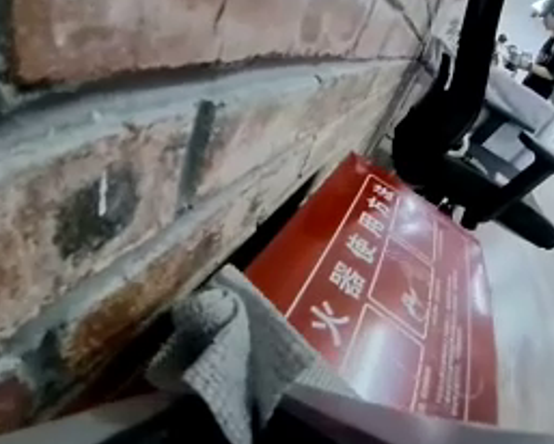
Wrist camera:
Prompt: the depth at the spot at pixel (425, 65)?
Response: Around 119.9cm.

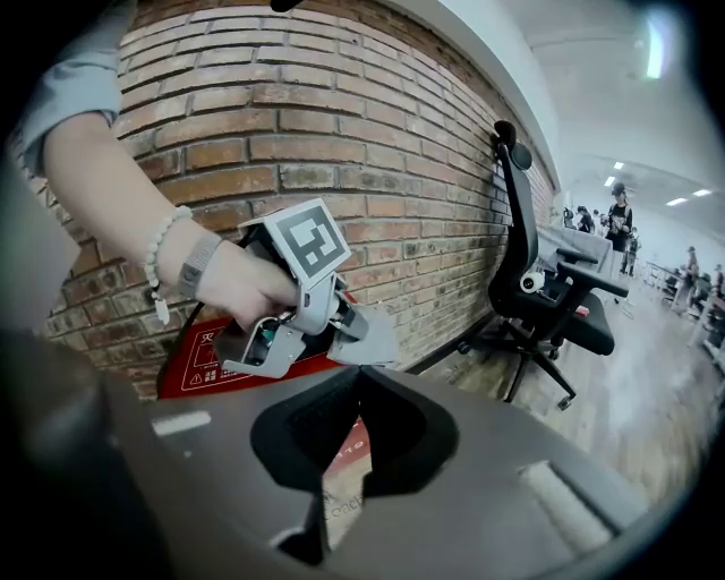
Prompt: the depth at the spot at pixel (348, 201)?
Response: Around 35.6cm.

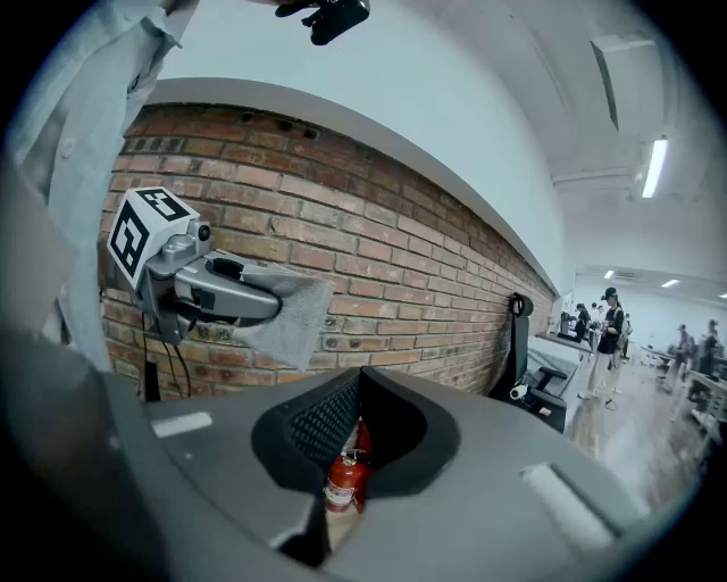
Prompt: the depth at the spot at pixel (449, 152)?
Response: Around 42.2cm.

